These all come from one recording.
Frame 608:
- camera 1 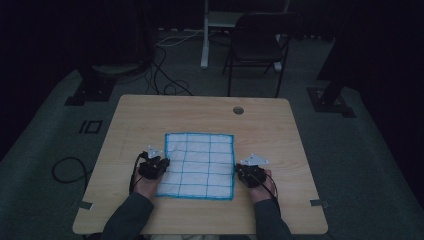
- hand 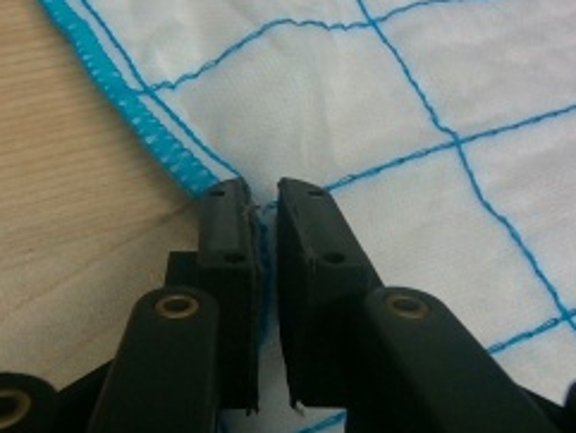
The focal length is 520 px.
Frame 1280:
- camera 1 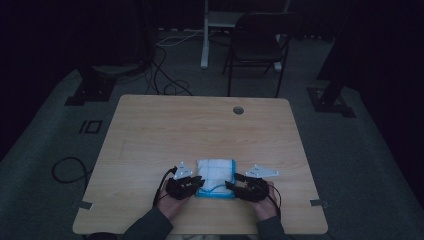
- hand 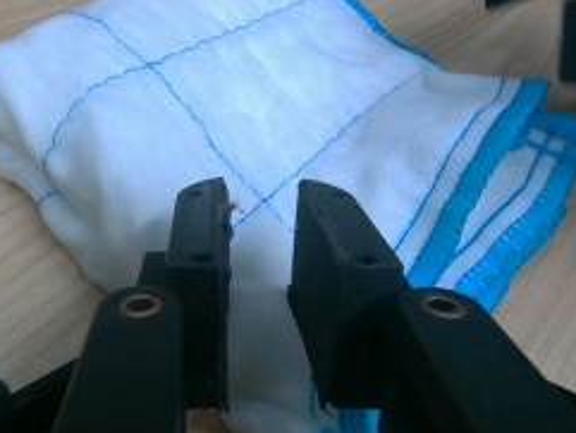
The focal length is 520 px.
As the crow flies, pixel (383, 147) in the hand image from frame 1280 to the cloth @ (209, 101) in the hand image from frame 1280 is 54 mm.
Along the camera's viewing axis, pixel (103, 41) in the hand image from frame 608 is 133 mm out.
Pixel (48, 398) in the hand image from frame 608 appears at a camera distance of 56 mm.
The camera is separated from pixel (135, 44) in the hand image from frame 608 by 135 mm.
